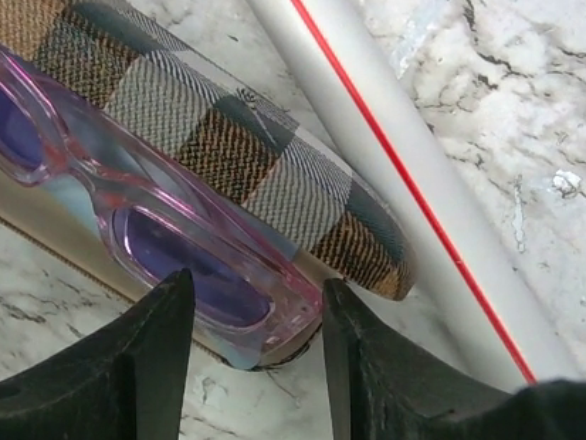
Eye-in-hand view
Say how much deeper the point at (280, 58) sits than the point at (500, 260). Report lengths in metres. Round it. Roughly 0.03m farther from the camera.
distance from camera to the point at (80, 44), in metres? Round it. Depth: 0.10m.
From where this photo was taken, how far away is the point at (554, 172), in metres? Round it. Looks like 0.17m.
